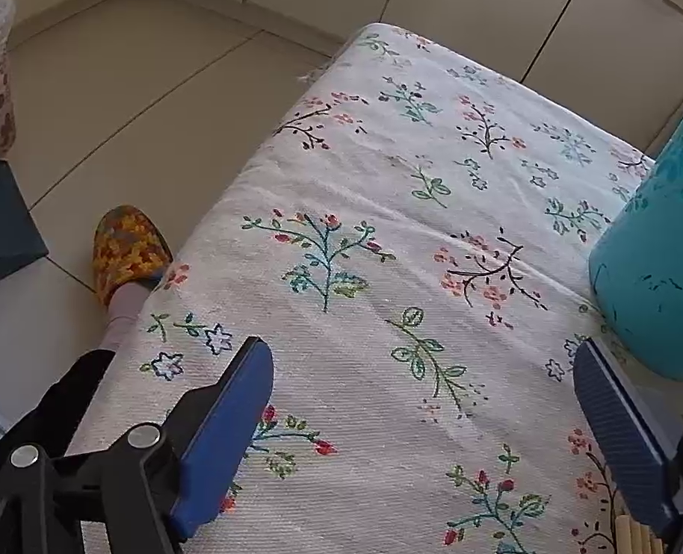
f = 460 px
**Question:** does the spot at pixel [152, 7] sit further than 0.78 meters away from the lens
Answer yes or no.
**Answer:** Yes

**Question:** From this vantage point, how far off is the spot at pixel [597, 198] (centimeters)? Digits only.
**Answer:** 25.9

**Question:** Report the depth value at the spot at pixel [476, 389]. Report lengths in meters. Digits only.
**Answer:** 0.157

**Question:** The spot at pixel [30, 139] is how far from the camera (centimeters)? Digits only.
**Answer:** 69.3

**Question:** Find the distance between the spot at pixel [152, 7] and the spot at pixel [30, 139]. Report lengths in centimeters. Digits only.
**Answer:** 59.3

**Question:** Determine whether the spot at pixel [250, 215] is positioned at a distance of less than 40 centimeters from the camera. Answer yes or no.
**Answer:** Yes

